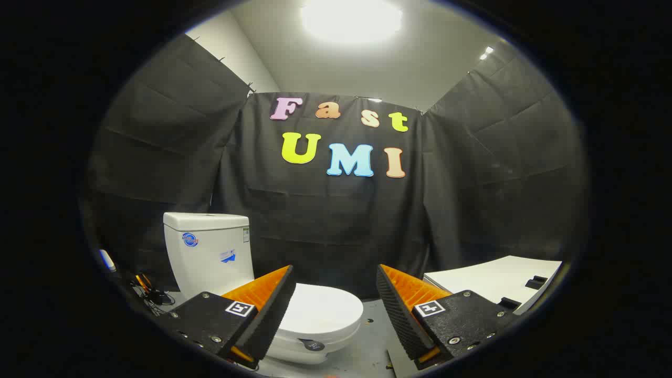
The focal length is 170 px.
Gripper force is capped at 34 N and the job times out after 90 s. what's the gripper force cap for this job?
The gripper force is capped at 34 N.
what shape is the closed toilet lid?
The lid is a rounded oval.
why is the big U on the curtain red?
It's not red, it's yellow.
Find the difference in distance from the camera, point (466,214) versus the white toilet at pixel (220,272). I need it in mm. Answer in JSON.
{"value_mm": 313}
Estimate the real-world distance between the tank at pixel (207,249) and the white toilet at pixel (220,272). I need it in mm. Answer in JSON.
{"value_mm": 115}
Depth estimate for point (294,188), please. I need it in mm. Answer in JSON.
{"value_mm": 1180}
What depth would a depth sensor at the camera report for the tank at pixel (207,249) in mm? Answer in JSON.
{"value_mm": 395}
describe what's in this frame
A fisheye gripper view shows a white toilet in front of black curtains, with colourful letters hung above and a white surface off to the right.
